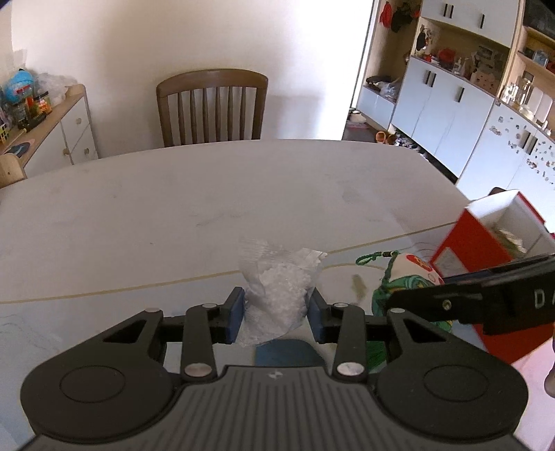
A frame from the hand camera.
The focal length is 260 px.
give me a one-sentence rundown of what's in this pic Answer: A black gripper reaches over a large table holding a crumpled white item and a green one, with a red box at the right and a chair and cabinets behind.
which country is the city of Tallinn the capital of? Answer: Estonia
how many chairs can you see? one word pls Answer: One
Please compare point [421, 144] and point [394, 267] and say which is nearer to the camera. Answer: point [394, 267]
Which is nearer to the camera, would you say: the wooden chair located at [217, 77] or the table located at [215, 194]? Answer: the table
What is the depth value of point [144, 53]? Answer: 74.6 centimetres
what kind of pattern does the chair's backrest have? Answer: Vertical slats
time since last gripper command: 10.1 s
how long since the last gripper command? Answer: 10.1 s
